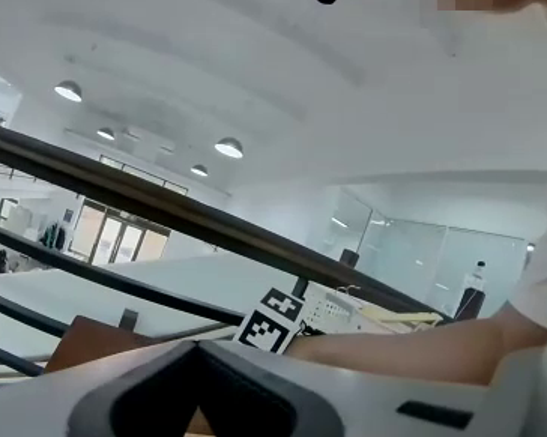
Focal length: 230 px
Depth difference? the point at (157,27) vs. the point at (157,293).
2.30 m.
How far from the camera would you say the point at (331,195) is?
3.92 m.
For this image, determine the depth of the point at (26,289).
1.16 m.
